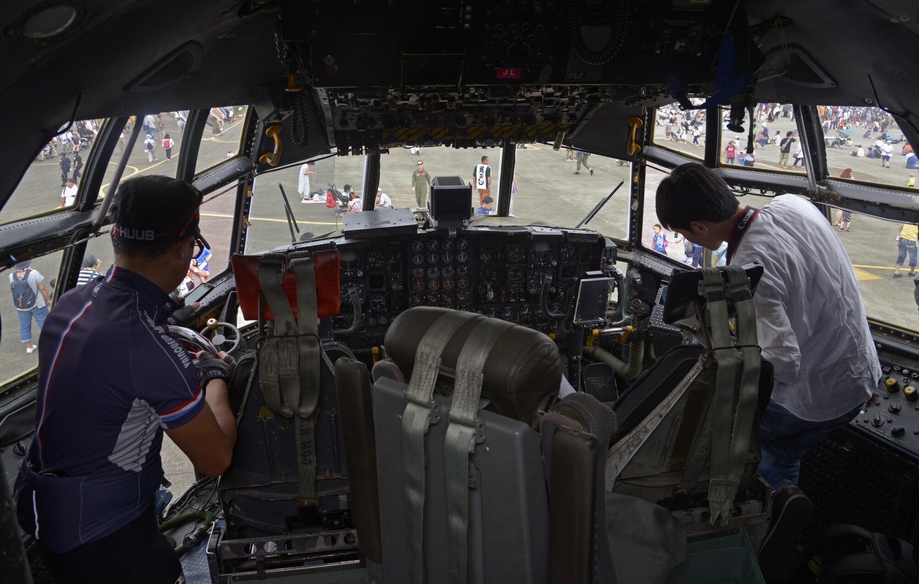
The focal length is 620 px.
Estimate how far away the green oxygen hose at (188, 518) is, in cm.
280.3
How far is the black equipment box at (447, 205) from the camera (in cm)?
411.3
